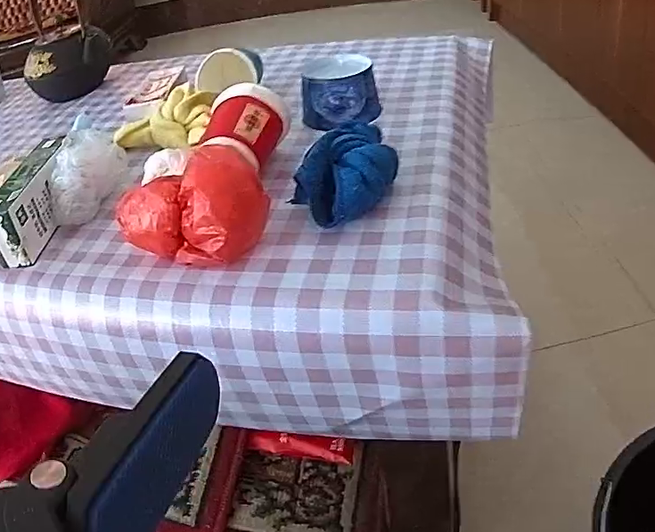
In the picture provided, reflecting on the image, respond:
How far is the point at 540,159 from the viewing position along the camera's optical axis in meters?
1.270

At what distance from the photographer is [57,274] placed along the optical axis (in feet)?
1.297

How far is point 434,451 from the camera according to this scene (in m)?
0.477

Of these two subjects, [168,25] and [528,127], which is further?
[168,25]

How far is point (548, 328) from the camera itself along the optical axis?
863 mm

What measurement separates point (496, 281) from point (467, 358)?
0.236ft

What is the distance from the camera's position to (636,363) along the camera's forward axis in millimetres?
765

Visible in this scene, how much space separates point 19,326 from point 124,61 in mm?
2396

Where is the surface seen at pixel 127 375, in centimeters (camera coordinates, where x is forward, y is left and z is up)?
(39.8, 15.6, -8.6)

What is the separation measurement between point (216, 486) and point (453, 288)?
0.444 m

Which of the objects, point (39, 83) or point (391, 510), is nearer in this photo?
point (391, 510)

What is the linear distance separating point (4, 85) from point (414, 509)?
3.268ft

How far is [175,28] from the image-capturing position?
275.2 centimetres

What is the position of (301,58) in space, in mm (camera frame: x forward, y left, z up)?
(697, 42, 274)

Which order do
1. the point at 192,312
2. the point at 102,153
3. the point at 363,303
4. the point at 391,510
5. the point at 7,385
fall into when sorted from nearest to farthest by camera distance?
1. the point at 363,303
2. the point at 192,312
3. the point at 102,153
4. the point at 391,510
5. the point at 7,385

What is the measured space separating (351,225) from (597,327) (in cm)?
64.0

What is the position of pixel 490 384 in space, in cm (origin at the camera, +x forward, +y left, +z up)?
(32.4, -9.8, -7.5)

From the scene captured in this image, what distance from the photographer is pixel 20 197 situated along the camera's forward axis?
396mm

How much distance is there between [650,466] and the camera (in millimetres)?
451

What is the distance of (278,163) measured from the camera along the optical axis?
0.476m

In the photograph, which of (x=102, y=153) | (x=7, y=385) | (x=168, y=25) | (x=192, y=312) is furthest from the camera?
(x=168, y=25)

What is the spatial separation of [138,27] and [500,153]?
2.267m

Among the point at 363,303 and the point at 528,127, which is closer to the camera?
the point at 363,303
